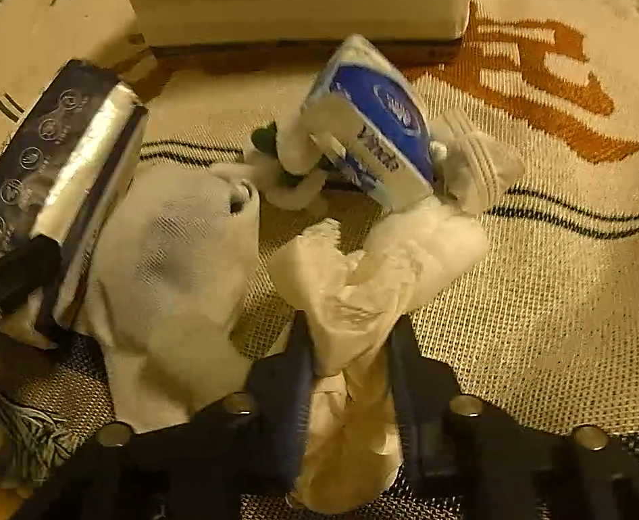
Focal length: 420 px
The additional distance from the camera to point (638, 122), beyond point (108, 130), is 4.0 centimetres.
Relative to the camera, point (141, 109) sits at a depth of 15.7 centimetres.
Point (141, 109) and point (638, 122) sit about 26.5 centimetres from each other.
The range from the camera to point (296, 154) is 14.4 centimetres.
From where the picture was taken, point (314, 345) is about 10.7 centimetres away.
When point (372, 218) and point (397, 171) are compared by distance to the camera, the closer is point (397, 171).
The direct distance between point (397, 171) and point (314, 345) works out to 6.8 centimetres.
